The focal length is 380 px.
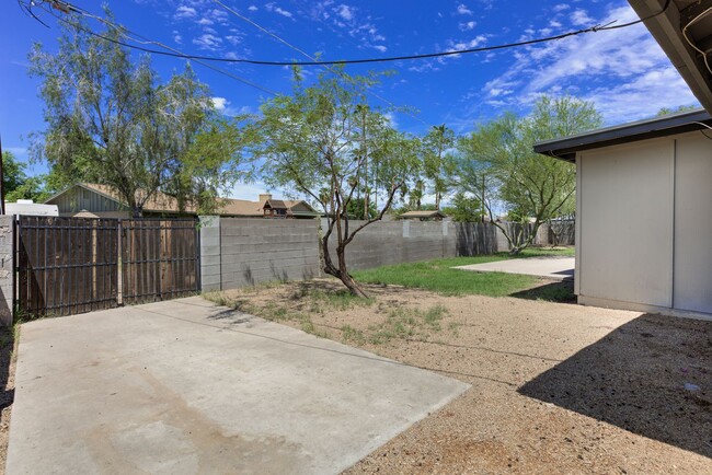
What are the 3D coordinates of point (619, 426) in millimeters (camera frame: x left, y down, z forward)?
(-1883, 1351, 2740)

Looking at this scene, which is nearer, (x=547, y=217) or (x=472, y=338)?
(x=472, y=338)

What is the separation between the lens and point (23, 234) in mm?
5738

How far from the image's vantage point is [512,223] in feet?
75.4

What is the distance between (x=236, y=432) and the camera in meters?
2.70

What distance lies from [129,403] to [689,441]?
4.12 metres

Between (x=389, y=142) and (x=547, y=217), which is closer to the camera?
(x=389, y=142)

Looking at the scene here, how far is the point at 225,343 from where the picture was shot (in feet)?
16.1

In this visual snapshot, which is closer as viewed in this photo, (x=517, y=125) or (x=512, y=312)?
(x=512, y=312)

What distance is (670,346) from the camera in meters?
4.55

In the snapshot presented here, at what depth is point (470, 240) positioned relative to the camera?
19.6 metres

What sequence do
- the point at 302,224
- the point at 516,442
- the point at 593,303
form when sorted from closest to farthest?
the point at 516,442, the point at 593,303, the point at 302,224

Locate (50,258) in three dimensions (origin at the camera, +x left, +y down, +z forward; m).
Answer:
(4.82, 0.34, 6.05)

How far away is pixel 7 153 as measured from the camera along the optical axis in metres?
31.3

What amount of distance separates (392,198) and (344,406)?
548cm

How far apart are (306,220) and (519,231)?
16.3 meters

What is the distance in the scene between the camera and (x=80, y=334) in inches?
206

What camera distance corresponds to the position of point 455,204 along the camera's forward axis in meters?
20.8

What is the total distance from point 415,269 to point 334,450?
35.5 ft

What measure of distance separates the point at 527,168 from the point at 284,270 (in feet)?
41.1

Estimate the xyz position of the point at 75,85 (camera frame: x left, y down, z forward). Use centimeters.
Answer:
(1048, -566, 1430)

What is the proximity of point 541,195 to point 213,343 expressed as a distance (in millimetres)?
16867

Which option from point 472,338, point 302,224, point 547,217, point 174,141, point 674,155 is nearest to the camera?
point 472,338
